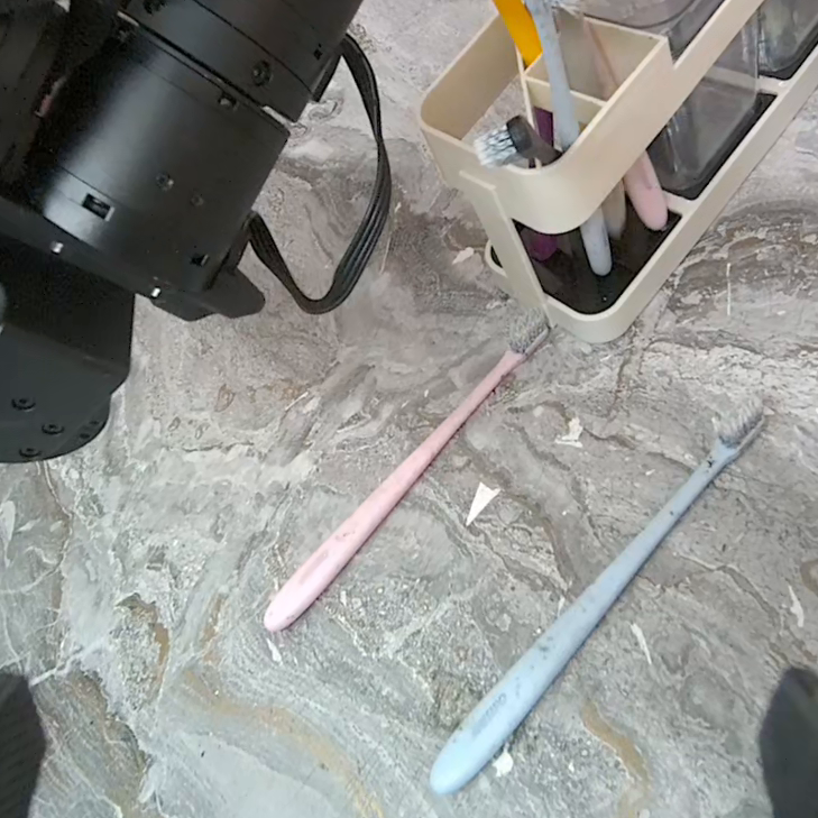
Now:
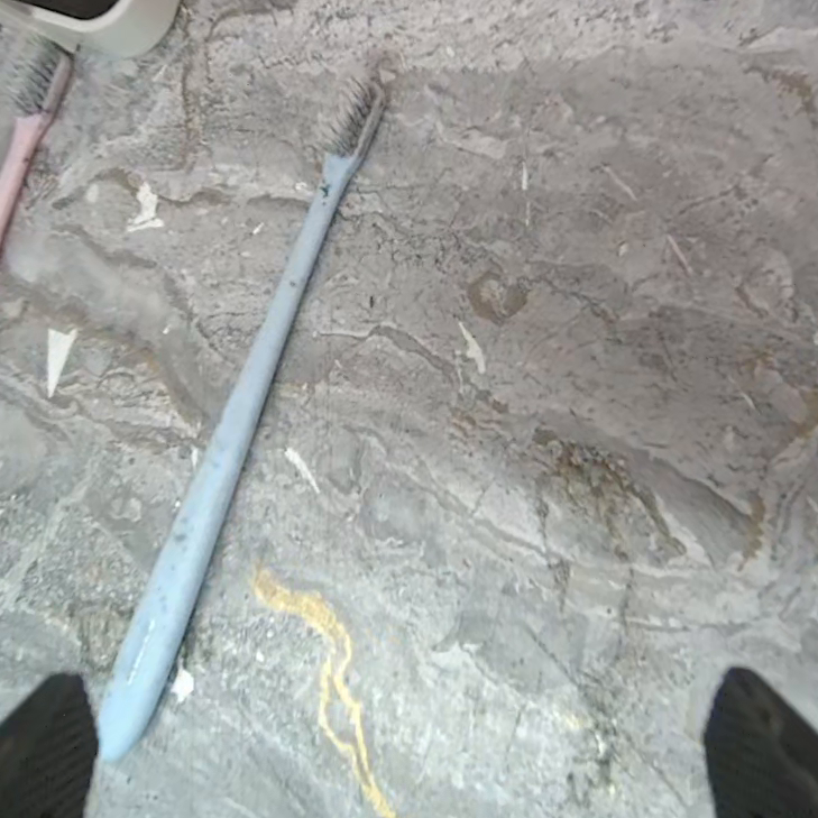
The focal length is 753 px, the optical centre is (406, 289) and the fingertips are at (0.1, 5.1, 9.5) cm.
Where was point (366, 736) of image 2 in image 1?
out of view
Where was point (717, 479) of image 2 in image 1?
out of view
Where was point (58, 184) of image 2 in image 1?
[516, 398]
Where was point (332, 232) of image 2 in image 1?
[705, 493]
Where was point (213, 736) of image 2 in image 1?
[516, 814]
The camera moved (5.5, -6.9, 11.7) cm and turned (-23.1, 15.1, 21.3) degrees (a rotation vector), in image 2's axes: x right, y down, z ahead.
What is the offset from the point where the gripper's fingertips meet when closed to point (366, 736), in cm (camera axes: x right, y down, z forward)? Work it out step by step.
In image 1: out of view, so can't triangulate
Depth ~ 19.4 cm
Right of the camera ~ -1.0 cm
Down from the camera ~ 10.8 cm
Offset = (right, down, depth) - fingertips = (-1.0, 10.8, 19.4) - (0.1, 5.1, 9.5) = (-1.1, 5.7, 9.9) cm
Between the fingers? no
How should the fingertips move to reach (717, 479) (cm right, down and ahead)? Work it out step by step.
In image 1: out of view, so can't triangulate
Depth ~ 17.5 cm
Right of the camera ~ 7.3 cm
Down from the camera ~ 4.1 cm
Offset = (right, down, depth) - fingertips = (7.3, 4.1, 17.5) - (0.1, 5.1, 9.5) = (7.2, -1.0, 8.0) cm
Between the fingers? no
